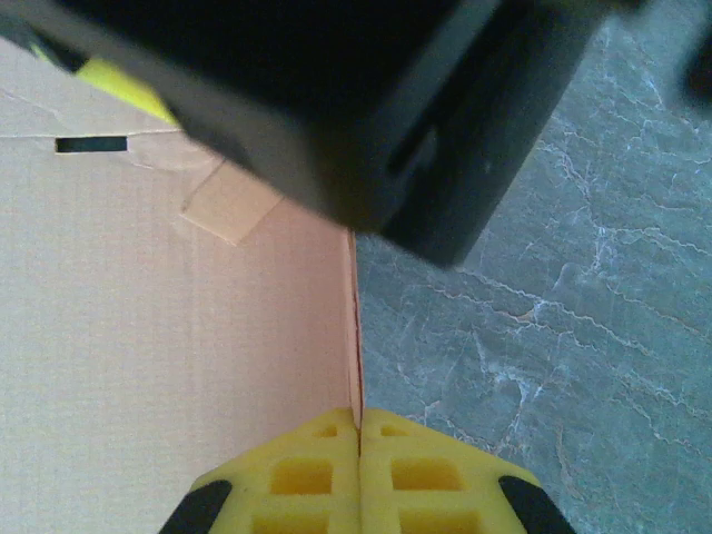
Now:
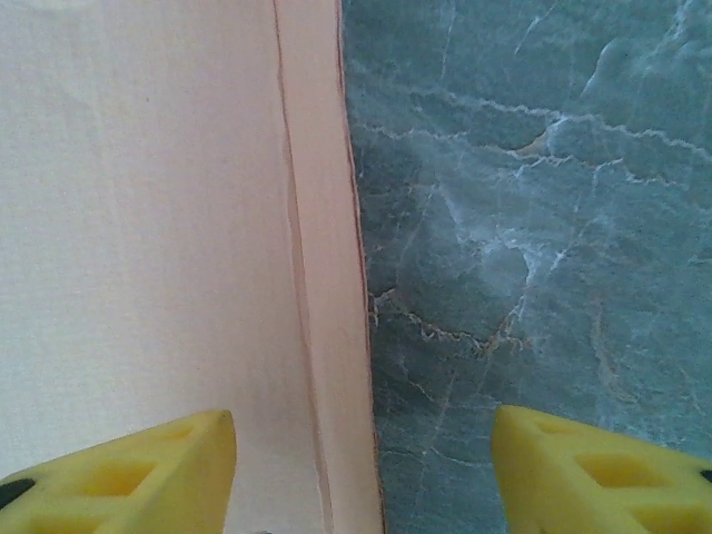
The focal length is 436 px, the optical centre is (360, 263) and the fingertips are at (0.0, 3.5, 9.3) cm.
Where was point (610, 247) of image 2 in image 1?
[567, 386]
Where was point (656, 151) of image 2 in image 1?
[589, 329]
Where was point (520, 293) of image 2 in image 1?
[516, 411]
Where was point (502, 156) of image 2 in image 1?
[509, 319]
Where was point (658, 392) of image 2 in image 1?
[595, 492]
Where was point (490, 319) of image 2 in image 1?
[497, 429]
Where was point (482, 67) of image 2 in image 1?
[502, 264]
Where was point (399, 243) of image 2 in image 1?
[446, 368]
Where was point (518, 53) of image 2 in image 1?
[520, 260]
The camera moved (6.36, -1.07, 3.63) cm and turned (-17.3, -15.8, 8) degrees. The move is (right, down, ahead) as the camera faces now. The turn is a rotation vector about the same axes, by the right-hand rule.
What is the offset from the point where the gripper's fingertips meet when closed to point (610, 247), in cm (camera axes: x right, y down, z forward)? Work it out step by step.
In image 1: (567, 386)
Lens distortion: small
Without the rotation = (567, 386) rotated by (17.3, 15.8, -8) degrees = (740, 217)
Shift in x = 740 - 610 = 130 px
Pixels from centre = 740 - 360 = 380 px
Depth = (focal length · move right - pixels from centre · move ahead) / shift = (436 · 6.36 - 380 · 3.63) / 130 = (2772.96 - 1379.4) / 130 = 1393.56 / 130 = 10.7 cm
Right of the camera = (x - centre x) · depth / focal length = (610 - 360) · 10.7 / 436 = 6.1 cm
Down from the camera = (y - centre y) · depth / focal length = (247 - 263) · 10.7 / 436 = -0.4 cm
From the fingertips = (right, down, depth) - fingertips = (6.1, -0.4, 10.7) - (0.0, 3.5, 9.3) = (6.1, -3.9, 1.4) cm
Is that point where the fingertips would close? no
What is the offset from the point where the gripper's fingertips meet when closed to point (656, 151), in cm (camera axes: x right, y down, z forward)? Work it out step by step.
In image 1: (589, 329)
Lens distortion: small
Without the rotation = (589, 329) rotated by (17.3, 15.8, -8) degrees = (778, 145)
Shift in x = 778 - 656 = 122 px
Pixels from centre = 778 - 360 = 418 px
Depth = (focal length · move right - pixels from centre · move ahead) / shift = (436 · 6.36 - 418 · 3.63) / 122 = (2772.96 - 1517.34) / 122 = 1255.62 / 122 = 10.3 cm
Right of the camera = (x - centre x) · depth / focal length = (656 - 360) · 10.3 / 436 = 7.0 cm
Down from the camera = (y - centre y) · depth / focal length = (151 - 263) · 10.3 / 436 = -2.6 cm
From the fingertips = (right, down, depth) - fingertips = (7.0, -2.6, 10.3) - (0.0, 3.5, 9.3) = (7.0, -6.1, 1.0) cm
Is that point where the fingertips would close? no
